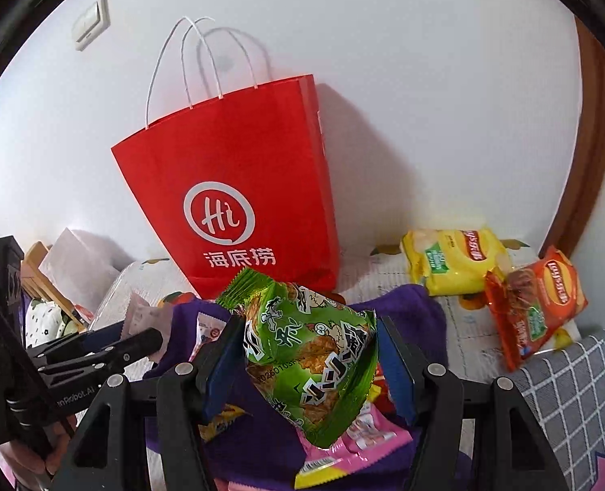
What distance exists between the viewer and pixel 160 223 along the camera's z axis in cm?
27.7

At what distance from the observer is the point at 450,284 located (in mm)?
276

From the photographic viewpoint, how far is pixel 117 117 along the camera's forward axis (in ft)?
0.932

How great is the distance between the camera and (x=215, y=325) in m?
0.297

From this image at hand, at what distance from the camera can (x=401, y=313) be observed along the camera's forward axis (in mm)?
260

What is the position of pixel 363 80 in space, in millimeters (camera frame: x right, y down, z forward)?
(71, -200, 247)

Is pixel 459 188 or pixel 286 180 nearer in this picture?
pixel 286 180

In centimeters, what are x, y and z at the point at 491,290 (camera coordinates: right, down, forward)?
(23.5, 5.4, 24.1)

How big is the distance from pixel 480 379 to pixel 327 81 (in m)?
0.392

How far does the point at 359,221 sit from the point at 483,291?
0.728 ft

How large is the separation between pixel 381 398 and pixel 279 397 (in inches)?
6.60

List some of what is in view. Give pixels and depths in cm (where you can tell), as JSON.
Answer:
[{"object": "purple towel", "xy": [403, 309], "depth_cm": 26.2}, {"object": "white bag", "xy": [79, 264]}, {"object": "red bag", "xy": [241, 191], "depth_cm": 23.6}, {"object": "grey checked cushion", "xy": [580, 393]}, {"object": "yellow chip bag", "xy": [454, 260], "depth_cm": 28.4}, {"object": "green snack packet", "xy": [309, 356], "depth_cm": 8.7}]

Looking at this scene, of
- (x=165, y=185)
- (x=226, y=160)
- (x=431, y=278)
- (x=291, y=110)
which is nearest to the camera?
(x=291, y=110)

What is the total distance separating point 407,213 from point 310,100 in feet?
0.779

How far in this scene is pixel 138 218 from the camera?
42.9cm

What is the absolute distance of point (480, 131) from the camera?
256 mm

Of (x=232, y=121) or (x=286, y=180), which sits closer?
(x=232, y=121)

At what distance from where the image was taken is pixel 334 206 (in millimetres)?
368
